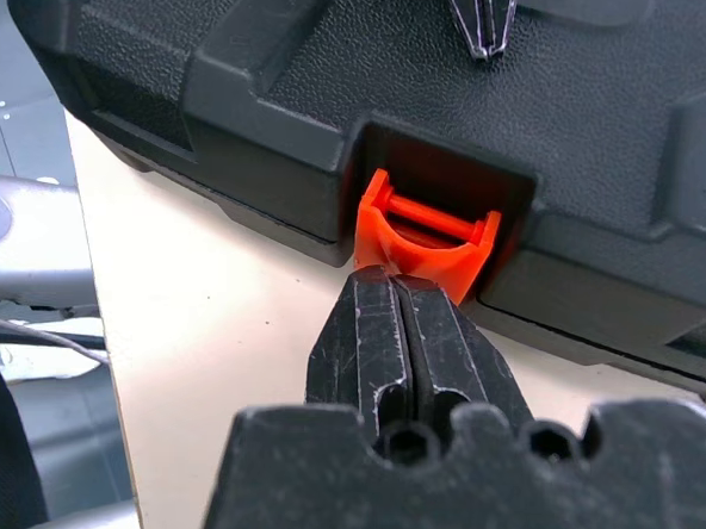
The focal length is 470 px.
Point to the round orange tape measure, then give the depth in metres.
Not in view
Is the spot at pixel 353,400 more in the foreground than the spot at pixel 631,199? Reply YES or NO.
YES
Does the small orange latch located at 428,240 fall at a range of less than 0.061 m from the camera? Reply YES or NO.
NO
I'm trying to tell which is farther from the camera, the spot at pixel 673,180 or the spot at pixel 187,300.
The spot at pixel 187,300
